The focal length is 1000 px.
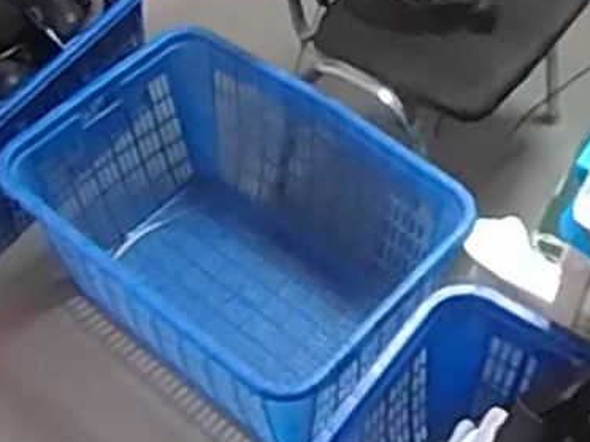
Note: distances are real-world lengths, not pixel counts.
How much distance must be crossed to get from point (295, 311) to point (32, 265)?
22.50 inches

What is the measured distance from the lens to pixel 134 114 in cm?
207.1

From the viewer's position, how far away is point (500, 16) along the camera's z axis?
1.85 metres

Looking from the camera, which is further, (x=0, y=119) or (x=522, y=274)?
(x=0, y=119)

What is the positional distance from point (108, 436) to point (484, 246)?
0.86 m

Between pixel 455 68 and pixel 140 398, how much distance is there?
2.936 feet

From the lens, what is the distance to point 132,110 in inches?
81.05

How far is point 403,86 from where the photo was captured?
1880 mm

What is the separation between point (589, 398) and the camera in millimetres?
1317

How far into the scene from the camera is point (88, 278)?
5.835 feet

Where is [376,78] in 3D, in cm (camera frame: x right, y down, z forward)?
(15.6, -27.2, 190.4)

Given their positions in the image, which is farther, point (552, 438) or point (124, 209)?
point (124, 209)

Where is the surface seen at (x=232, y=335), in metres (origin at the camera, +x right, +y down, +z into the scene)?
(-0.130, 0.238, 2.079)

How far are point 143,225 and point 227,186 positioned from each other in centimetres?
20.2

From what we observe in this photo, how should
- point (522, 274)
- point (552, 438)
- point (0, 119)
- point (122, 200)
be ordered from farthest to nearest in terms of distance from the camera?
point (122, 200) > point (0, 119) > point (522, 274) > point (552, 438)

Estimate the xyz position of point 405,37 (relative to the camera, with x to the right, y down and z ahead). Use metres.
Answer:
(0.209, -0.348, 1.891)

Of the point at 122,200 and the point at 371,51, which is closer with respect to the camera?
the point at 371,51

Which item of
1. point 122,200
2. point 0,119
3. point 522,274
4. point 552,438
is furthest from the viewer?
point 122,200

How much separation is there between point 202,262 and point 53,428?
46.5 centimetres

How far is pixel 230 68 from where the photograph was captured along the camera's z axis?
2.04 m

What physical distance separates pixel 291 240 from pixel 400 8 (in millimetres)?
536

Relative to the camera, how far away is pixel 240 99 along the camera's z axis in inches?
81.54

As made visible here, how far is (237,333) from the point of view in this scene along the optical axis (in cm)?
207.8
